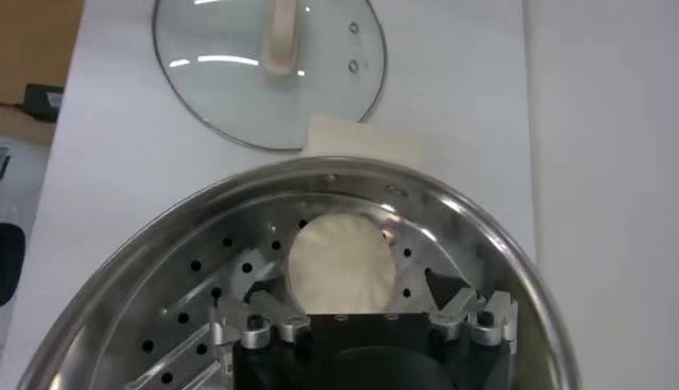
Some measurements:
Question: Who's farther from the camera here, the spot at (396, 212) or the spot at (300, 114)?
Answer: The spot at (300, 114) lies farther out.

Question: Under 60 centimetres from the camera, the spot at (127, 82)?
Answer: Yep.

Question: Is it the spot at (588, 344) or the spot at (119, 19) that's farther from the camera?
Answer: Looks like the spot at (588, 344).

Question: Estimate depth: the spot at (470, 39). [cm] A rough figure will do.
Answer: 52 centimetres from the camera.

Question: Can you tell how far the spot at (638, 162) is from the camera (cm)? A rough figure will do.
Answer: Looks like 54 centimetres.

